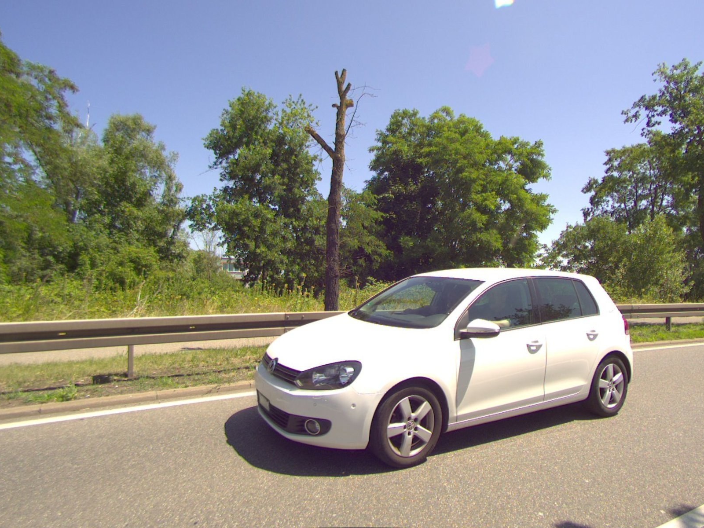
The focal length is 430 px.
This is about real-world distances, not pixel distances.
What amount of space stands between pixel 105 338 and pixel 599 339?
525cm

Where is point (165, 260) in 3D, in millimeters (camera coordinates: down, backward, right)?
(-172, -24088, -10261)

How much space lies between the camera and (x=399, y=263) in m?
24.9

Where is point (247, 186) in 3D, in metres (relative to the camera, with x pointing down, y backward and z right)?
(-3.45, -20.21, -4.83)

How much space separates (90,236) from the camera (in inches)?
761

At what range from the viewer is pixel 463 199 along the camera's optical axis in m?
25.8

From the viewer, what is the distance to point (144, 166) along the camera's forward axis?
27.7 meters

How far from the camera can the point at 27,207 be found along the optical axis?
17.4m

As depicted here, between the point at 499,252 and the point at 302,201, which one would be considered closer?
the point at 302,201

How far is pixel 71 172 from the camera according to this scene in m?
22.7

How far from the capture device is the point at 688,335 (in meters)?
9.64

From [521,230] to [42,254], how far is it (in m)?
24.1

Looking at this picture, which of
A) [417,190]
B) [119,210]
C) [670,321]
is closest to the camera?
[670,321]

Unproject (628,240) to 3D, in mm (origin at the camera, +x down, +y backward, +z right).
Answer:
(-1238, -23341, 15124)

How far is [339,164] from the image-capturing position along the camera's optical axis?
7651 mm

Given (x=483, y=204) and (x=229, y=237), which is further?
(x=483, y=204)

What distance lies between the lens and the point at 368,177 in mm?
29512

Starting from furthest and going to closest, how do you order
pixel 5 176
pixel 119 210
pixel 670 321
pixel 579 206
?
pixel 579 206
pixel 119 210
pixel 5 176
pixel 670 321

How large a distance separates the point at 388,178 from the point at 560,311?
69.2 ft

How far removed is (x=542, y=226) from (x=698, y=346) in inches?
734

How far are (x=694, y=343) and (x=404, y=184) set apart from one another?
1812cm

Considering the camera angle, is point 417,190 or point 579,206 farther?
point 579,206

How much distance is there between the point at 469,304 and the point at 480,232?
56.3 ft
